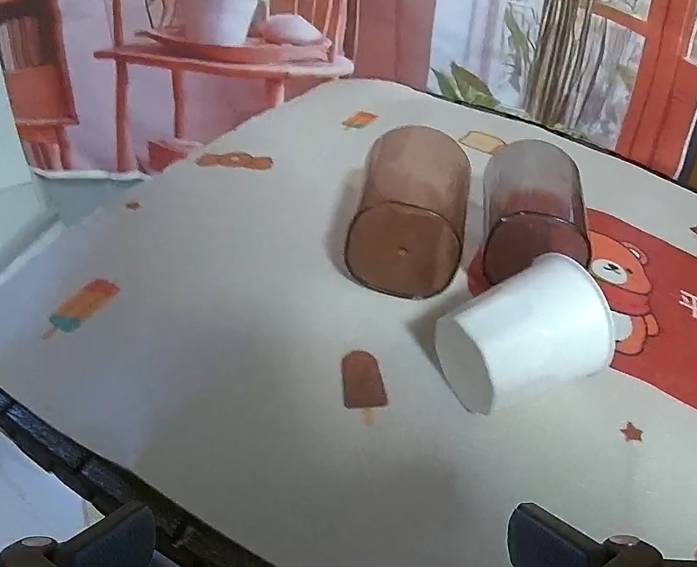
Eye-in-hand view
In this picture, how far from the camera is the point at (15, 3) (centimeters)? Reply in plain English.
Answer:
The distance between the lens and the point at (15, 3) is 80.1 cm.
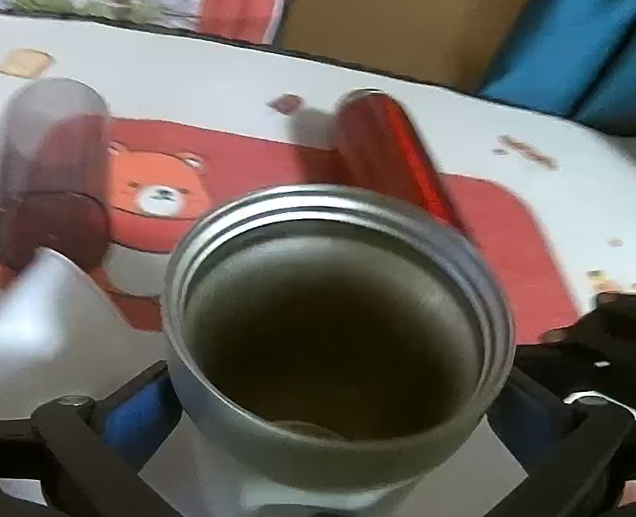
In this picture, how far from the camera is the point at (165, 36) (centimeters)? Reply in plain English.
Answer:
The distance between the lens and the point at (165, 36) is 47.8 cm.
